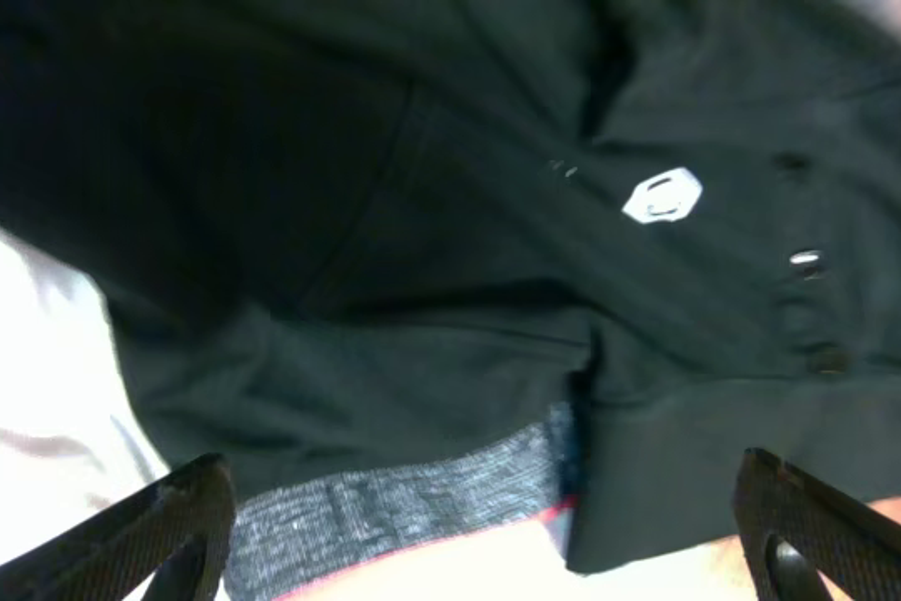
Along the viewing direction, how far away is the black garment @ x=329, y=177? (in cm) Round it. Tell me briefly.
Seen from the camera, the black garment @ x=329, y=177 lies at a depth of 17 cm.
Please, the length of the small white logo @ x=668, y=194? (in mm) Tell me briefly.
The estimated length of the small white logo @ x=668, y=194 is 29 mm.
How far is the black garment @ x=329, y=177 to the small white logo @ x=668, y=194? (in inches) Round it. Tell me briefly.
The distance from the black garment @ x=329, y=177 to the small white logo @ x=668, y=194 is 5 in.
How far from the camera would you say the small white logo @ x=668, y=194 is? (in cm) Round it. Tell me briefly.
The z-distance from the camera to the small white logo @ x=668, y=194 is 19 cm.
